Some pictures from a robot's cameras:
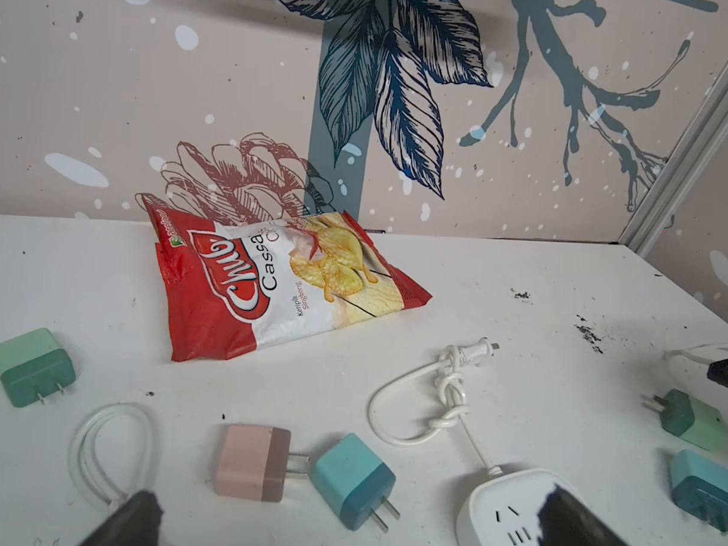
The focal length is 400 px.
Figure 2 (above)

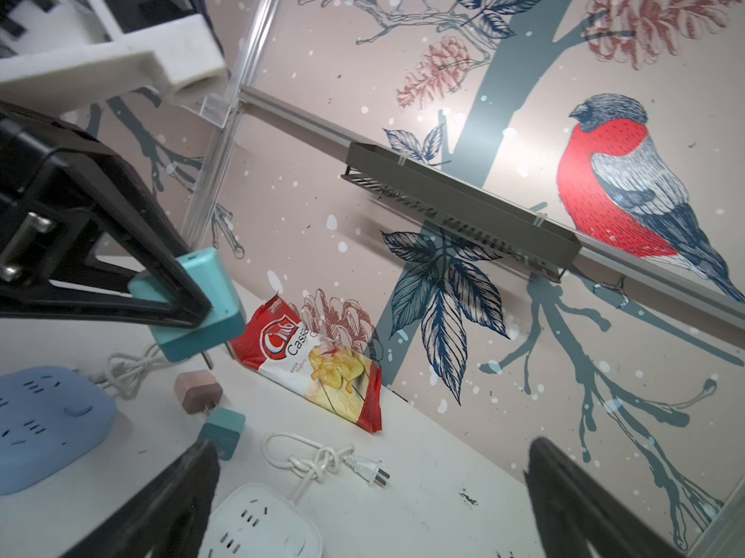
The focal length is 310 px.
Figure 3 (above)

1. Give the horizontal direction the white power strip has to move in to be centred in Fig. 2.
Left.
